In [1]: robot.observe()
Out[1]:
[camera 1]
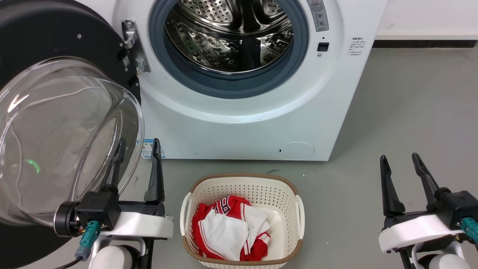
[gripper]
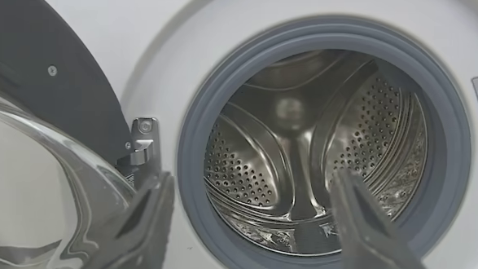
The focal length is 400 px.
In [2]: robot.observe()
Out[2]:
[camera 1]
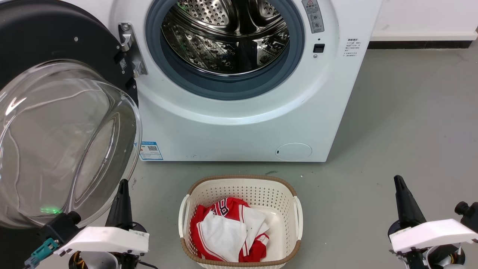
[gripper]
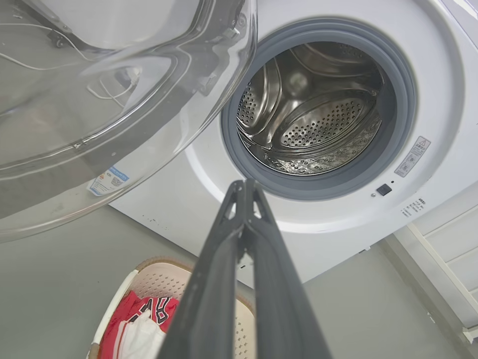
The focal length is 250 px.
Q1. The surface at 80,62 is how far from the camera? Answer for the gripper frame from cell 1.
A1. 33.2 cm

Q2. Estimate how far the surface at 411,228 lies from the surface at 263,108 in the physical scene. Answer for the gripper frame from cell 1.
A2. 42.4 cm

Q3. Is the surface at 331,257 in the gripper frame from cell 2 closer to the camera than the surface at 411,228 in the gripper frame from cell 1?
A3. no

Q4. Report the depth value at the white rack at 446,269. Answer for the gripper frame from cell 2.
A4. 157.4 cm

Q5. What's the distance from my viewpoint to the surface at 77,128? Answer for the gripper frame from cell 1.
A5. 33.2 cm

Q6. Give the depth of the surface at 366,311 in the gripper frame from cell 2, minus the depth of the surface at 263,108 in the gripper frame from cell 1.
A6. 20.3 cm

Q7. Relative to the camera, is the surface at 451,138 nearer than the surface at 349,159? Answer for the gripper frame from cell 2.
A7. yes

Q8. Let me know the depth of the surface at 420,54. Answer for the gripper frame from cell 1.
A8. 42.3 cm

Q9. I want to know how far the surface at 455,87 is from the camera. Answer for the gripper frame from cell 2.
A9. 36.3 cm

